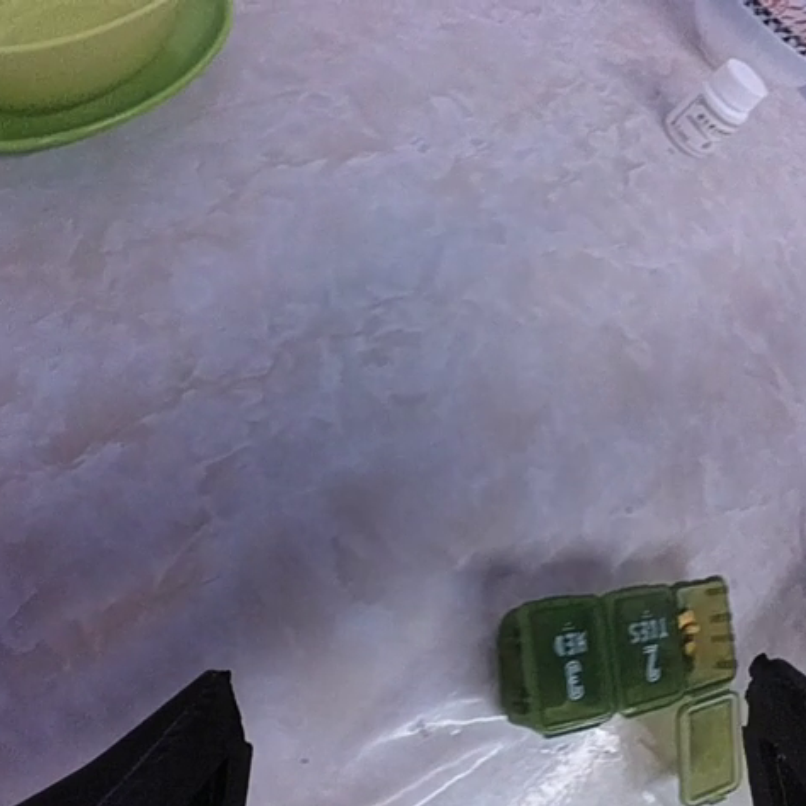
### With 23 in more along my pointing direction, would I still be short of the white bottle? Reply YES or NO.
NO

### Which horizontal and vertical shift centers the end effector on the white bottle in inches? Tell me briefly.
It needs 5.2 in to the right and 4.7 in up.

